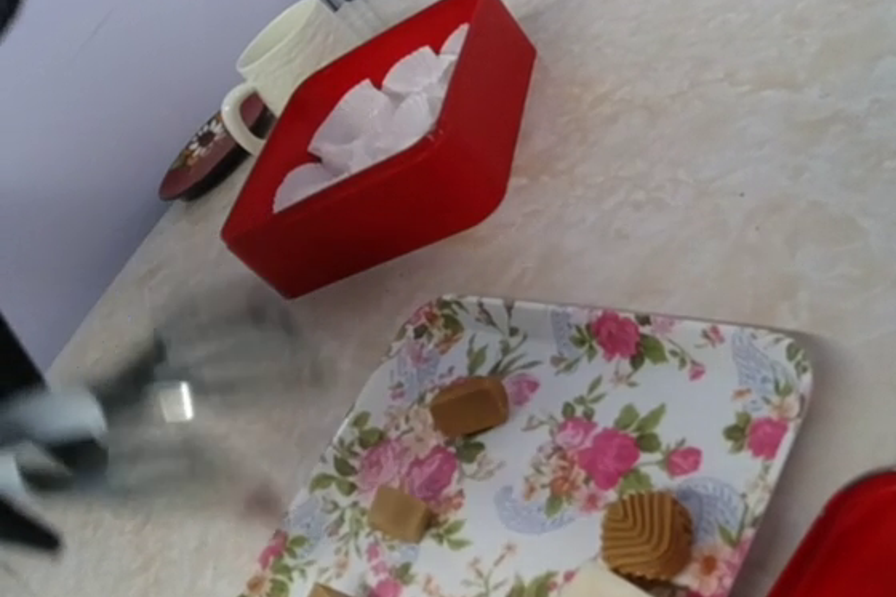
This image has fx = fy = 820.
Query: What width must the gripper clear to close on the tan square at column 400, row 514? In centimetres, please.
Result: around 2.4 centimeters
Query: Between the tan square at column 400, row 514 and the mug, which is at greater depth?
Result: the mug
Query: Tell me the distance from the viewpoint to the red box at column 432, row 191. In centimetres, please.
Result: around 43.1 centimeters
